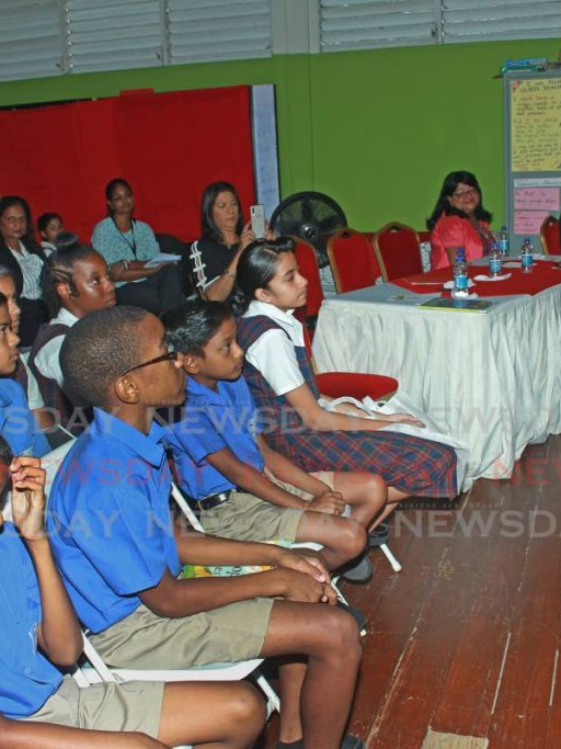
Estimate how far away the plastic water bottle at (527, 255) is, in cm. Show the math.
Opposite edges: (527, 238), (527, 272)
Physical size ≈ 18.7 cm
Size in the image = 272 − 238 = 34 px
Focal length ≈ 910 px
Distance from the camera = focal length × physical size / size in the image = 910 × 18.7 / 34 = 500.5 cm
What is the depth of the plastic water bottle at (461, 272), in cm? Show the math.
Opposite edges: (462, 247), (462, 298)
Physical size ≈ 22.3 cm
Size in the image = 298 − 247 = 51 px
Distance from the camera = focal length × physical size / size in the image = 910 × 22.3 / 51 = 397.9 cm
